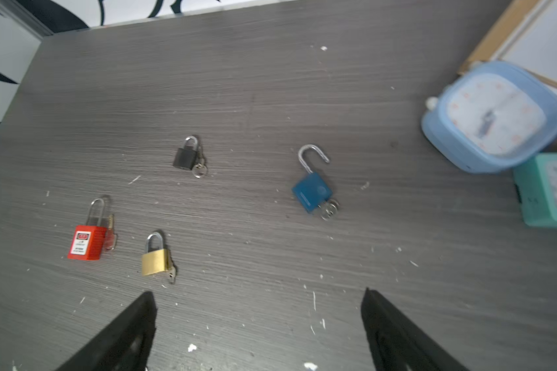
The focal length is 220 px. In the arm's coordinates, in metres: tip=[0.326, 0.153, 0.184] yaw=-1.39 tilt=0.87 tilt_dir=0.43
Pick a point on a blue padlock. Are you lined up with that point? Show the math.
Blue padlock: at (310, 191)
Where the gripper would land if lowered vertically: (302, 280)
Offset right in the picture ≈ 0.019 m
Offset up in the picture ≈ 0.093 m
Picture right, in the arm's axes = (cos(yaw), sin(yaw)) = (cos(-1.39), sin(-1.39)) = (0.180, -0.984)
Picture up, in the arm's axes = (-sin(yaw), cos(yaw)) = (0.984, 0.180)
Move = offset right * picture right + offset up * picture up = 0.019 * (0.180, -0.984) + 0.093 * (0.984, 0.180) = (0.095, -0.002) m
Target = tip + move = (0.326, 0.153) + (0.095, -0.002) = (0.421, 0.151) m
Length of the move = sqrt(0.095^2 + (-0.002)^2) = 0.095 m
Lined up (within 0.02 m)? 0.095 >= 0.02, so no
